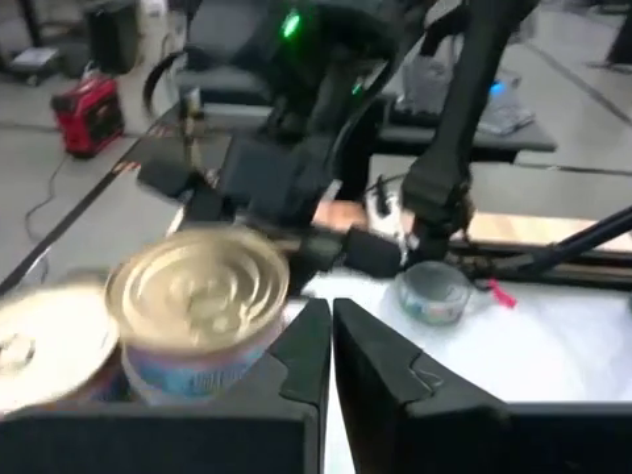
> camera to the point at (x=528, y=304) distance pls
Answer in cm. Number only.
58.7
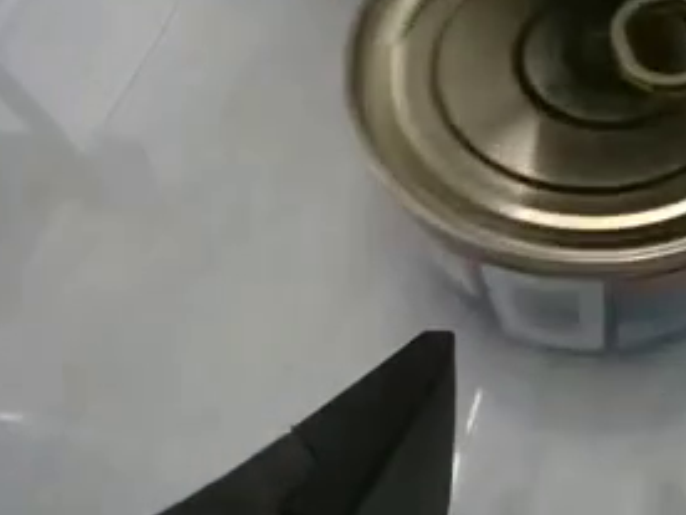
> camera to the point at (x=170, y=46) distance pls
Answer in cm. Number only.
21.5
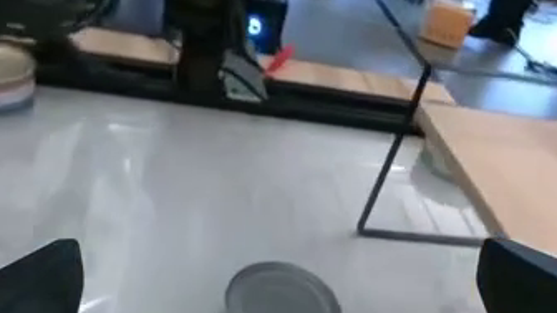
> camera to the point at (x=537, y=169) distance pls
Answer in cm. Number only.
40.0
